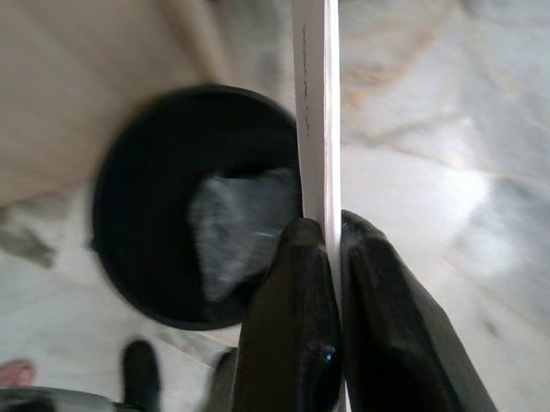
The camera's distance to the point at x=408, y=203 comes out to 0.69 meters.
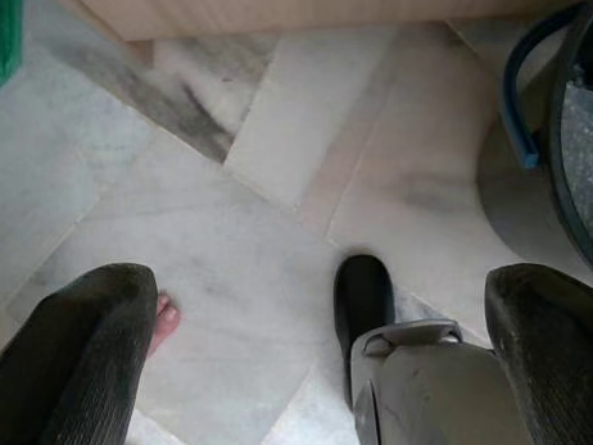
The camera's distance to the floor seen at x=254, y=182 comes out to 0.67 meters.
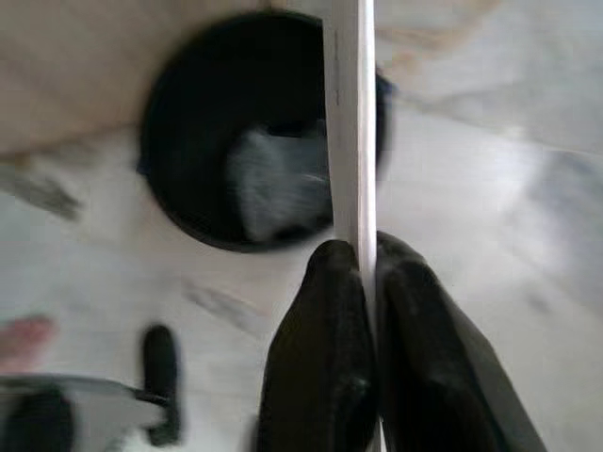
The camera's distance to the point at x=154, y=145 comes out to 0.47 meters.
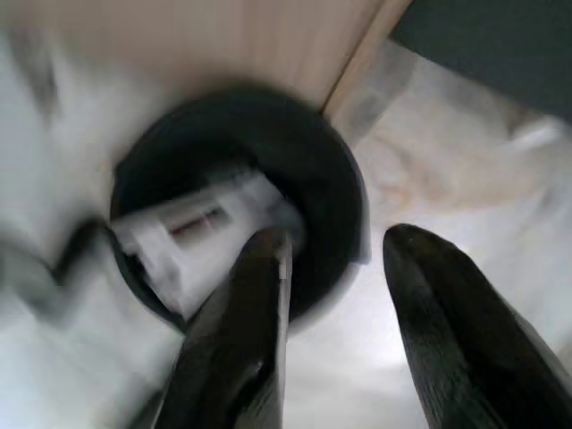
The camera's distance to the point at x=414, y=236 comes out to 0.09 meters.
